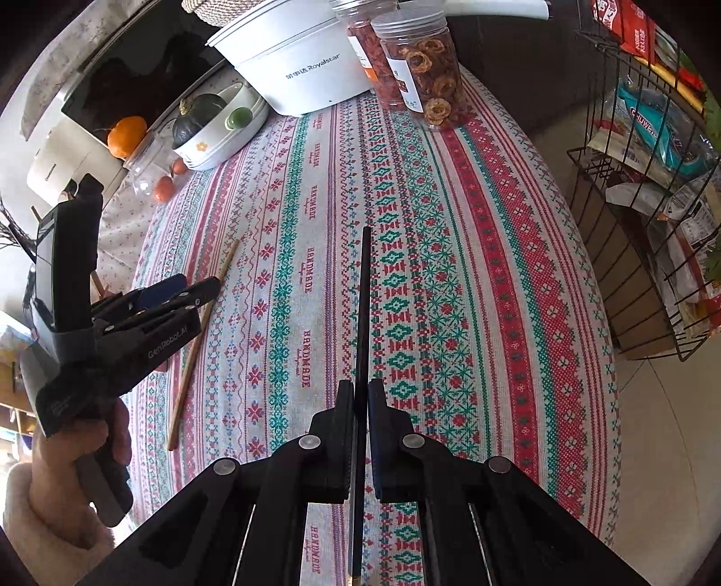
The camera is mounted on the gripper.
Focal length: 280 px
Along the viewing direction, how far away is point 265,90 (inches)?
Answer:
9.8
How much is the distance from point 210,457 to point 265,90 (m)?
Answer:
0.415
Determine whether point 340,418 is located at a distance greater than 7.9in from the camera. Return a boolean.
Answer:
false
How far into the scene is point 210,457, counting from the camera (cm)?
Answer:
19.8
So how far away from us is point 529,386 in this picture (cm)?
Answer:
12.7
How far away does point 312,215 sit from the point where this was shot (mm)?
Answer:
230
